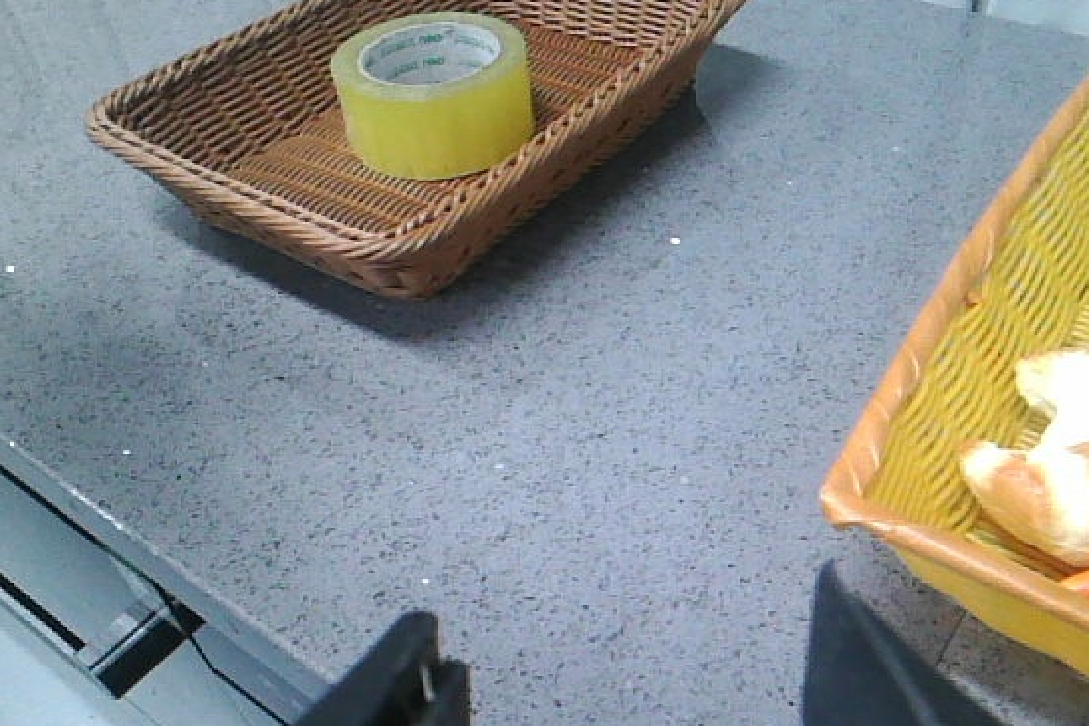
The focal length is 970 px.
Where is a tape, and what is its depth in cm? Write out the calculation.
Location: (469, 98)
Edges: (341, 106), (529, 85)
Size in the image = √((529 − 341)² + (106 − 85)²) = 189 px
Real size ≈ 10.5 cm
Depth = focal length × real size / size in the image = 970 × 10.5 / 189 = 53.9 cm
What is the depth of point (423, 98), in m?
0.523
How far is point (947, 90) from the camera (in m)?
0.626
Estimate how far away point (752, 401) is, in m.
0.440
